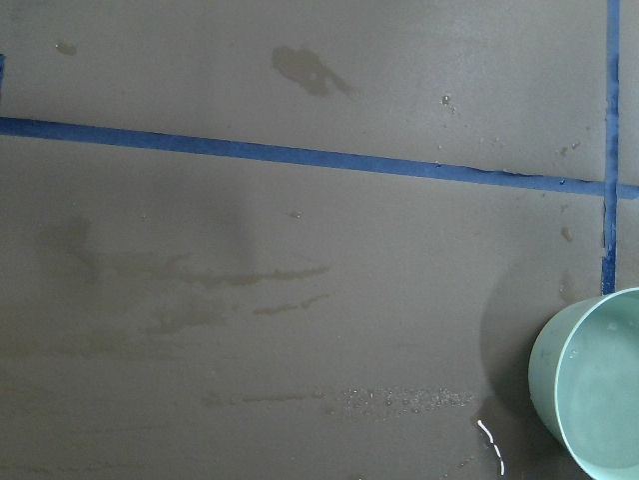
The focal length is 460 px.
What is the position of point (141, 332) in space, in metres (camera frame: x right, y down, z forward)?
(-0.103, 0.052, 0.267)

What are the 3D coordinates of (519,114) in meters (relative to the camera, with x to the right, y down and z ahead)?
(0.134, -0.086, 0.312)

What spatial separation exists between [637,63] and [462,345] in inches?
9.36

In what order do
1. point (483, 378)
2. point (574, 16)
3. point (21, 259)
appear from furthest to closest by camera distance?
point (574, 16)
point (483, 378)
point (21, 259)

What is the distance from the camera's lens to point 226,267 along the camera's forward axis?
277 millimetres

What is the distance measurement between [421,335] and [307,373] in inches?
3.00

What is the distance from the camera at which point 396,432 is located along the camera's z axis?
0.289 m

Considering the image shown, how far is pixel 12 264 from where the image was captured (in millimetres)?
257

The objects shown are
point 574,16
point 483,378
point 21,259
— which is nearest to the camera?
point 21,259

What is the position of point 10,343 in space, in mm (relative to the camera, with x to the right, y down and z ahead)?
(-171, 56, 255)

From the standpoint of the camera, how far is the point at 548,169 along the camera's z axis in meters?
0.314

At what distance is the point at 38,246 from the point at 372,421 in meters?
0.221

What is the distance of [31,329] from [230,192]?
0.134 meters

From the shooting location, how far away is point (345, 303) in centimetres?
28.8

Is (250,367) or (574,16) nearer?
(250,367)

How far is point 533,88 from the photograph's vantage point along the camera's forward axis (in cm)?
31.4

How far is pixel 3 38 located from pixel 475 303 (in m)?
0.323

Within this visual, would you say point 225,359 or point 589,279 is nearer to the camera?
point 225,359

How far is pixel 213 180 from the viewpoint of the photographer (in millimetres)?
277

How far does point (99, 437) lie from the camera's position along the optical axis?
0.261m

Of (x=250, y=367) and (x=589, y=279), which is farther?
(x=589, y=279)

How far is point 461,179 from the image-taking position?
11.94 inches

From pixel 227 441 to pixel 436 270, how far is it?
0.165 m
